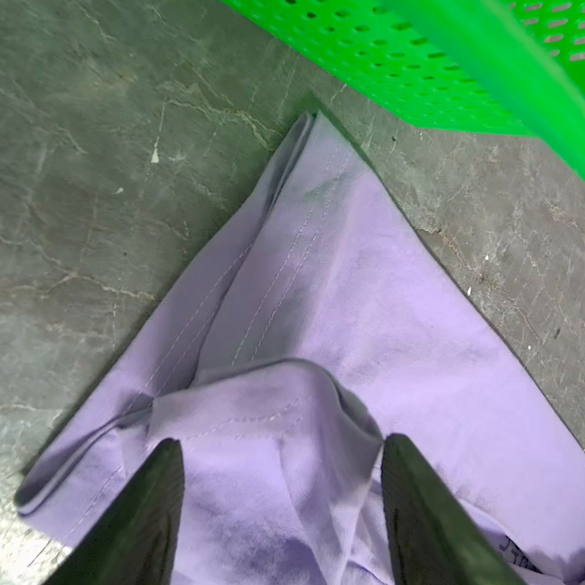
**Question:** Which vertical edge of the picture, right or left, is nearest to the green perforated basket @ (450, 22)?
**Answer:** right

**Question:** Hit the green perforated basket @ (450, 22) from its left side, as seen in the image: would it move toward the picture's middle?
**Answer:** no

